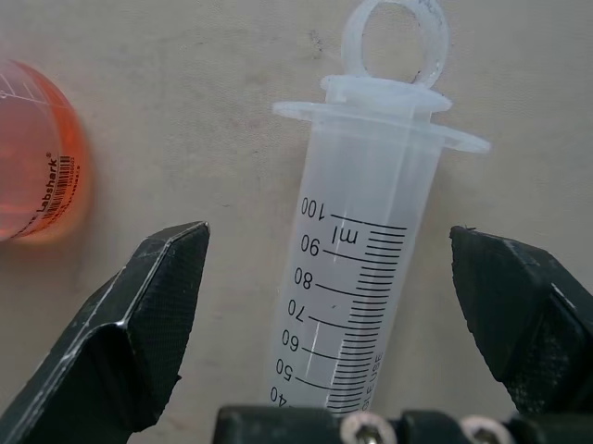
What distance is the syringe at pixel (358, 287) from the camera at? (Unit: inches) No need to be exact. Roughly 4 in.
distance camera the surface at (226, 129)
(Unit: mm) 134 mm, roughly.
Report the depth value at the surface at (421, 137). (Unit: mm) 98 mm.
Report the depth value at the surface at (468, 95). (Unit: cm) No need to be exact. I'd estimate 12 cm.
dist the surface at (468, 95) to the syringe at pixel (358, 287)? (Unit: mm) Roughly 74 mm in a straight line.
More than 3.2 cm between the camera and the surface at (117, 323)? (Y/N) Y.
